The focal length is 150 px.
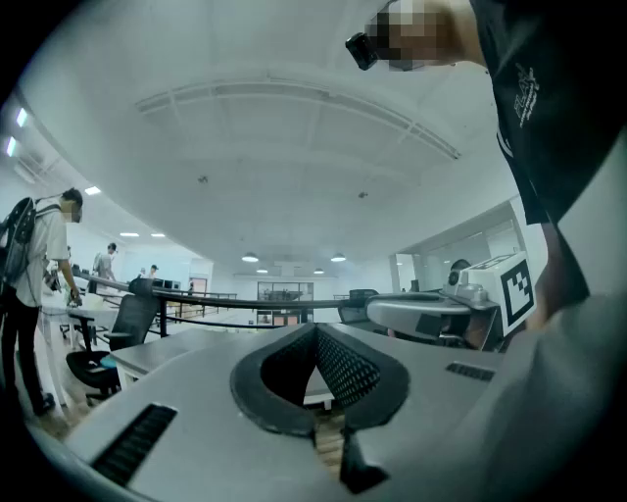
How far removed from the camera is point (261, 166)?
2.827 metres

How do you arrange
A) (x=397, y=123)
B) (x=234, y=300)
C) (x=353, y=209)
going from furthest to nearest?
(x=353, y=209) → (x=397, y=123) → (x=234, y=300)

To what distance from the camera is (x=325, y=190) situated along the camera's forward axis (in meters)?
3.717

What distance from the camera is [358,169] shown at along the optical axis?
2.985 m

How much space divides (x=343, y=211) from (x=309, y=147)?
243.1cm

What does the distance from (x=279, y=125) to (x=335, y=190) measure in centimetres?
211.8

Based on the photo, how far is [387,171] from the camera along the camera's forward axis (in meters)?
2.976

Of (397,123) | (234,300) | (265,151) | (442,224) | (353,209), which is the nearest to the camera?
(234,300)

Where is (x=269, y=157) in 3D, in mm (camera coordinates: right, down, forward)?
(-895, -1876, 2633)

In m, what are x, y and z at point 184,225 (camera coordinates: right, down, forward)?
(-3.333, -0.622, 3.062)

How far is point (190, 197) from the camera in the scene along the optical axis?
118.94 inches

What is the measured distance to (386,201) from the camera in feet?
13.539

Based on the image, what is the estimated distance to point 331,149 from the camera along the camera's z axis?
2520 mm

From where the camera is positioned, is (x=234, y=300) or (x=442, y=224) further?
(x=442, y=224)

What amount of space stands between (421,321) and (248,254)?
4.892 metres

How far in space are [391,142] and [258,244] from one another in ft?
16.543

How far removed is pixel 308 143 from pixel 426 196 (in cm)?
325.5

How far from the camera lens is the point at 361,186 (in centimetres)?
354.1

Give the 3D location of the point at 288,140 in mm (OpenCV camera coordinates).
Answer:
(-469, -1997, 2312)

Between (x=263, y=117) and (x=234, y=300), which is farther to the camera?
(x=263, y=117)

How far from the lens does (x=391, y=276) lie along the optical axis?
14.870 feet

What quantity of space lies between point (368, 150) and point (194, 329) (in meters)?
3.676

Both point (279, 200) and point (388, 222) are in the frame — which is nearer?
point (279, 200)
